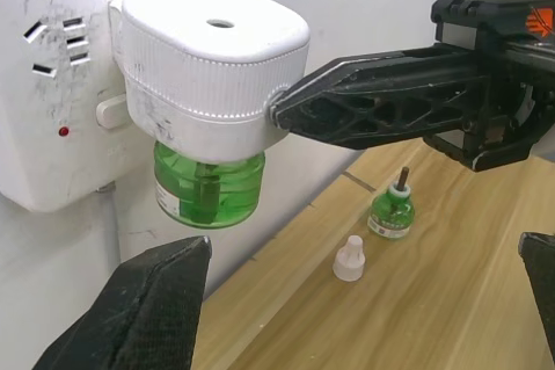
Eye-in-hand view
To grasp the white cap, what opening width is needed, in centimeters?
Approximately 2.6 centimeters.
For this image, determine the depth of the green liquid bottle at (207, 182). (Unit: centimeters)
Approximately 16.9 centimeters.
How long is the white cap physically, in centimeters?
Approximately 4.2 centimeters.
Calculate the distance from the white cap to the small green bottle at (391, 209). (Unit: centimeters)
Approximately 7.7 centimeters.
